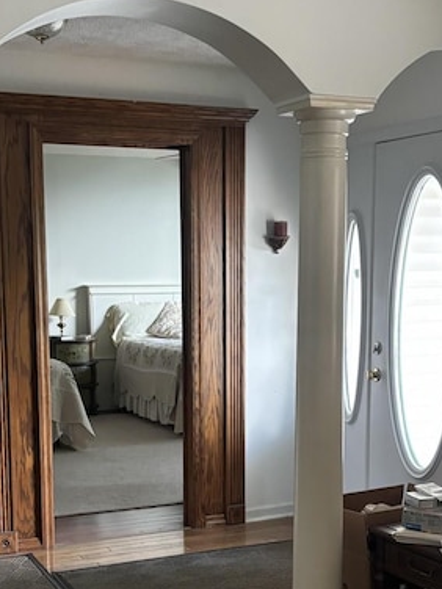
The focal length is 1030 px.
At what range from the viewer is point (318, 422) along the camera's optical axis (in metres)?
3.55

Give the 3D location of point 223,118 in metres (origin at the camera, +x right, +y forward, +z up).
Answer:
(0.02, 5.75, 0.95)

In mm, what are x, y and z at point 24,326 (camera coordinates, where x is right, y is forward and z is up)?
(-1011, 5346, -171)

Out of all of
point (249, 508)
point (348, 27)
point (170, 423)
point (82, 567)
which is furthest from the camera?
point (170, 423)

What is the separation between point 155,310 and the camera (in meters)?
10.1

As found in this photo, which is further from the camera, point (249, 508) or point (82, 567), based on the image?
point (249, 508)

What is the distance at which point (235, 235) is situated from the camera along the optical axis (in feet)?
19.1

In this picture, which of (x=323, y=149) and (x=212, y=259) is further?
(x=212, y=259)

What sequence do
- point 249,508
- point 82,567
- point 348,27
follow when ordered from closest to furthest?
point 348,27 → point 82,567 → point 249,508

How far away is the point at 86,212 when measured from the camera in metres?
9.88

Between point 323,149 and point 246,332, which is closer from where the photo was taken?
point 323,149

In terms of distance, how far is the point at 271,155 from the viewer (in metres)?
5.96

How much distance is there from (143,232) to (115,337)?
1.09m

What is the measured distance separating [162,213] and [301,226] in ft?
21.9

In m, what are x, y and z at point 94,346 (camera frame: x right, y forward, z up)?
(-1.20, 9.89, -0.51)

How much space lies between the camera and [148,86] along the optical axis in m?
5.61

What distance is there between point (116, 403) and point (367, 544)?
641cm

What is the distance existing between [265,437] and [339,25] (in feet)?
10.1

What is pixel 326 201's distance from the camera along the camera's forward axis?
11.6 ft

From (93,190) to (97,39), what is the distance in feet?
15.9

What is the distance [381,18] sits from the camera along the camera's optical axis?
350 centimetres

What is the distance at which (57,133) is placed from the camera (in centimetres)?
537

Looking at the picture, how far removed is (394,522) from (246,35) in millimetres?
1773
